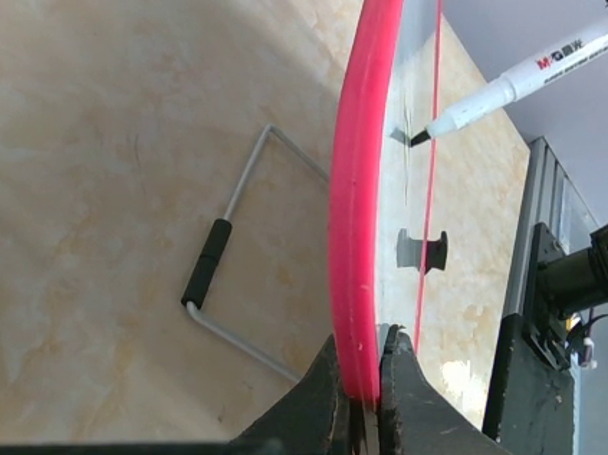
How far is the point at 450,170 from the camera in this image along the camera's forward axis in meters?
0.544

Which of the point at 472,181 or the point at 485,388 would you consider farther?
the point at 472,181

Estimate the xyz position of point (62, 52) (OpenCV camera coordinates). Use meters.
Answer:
(-0.113, -0.082, 0.283)

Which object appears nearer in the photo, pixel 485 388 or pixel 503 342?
pixel 485 388

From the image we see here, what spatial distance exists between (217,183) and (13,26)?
115 millimetres

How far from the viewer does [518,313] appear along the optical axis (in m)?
0.508

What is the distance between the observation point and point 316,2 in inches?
18.61

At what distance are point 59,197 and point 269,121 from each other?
0.154 meters

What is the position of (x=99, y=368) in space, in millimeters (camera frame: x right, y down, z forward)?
(-83, 58, 234)

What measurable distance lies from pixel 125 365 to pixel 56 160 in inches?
3.73

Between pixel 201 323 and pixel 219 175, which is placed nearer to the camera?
pixel 201 323

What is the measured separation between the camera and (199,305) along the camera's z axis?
27.4cm

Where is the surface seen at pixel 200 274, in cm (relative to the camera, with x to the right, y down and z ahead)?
(-5.0, 2.4, 28.2)

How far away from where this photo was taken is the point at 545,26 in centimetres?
72.3

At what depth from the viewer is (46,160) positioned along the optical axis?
0.840 feet

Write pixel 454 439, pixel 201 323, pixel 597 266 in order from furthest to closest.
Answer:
pixel 597 266, pixel 201 323, pixel 454 439

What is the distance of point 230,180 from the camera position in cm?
32.7

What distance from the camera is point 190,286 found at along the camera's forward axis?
275 mm

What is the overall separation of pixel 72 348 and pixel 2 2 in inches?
6.26

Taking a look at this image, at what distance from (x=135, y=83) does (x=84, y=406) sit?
0.546 feet

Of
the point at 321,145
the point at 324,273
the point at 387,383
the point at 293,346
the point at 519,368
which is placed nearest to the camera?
the point at 387,383

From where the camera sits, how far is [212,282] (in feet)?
0.948

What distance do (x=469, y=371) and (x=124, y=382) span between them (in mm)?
287
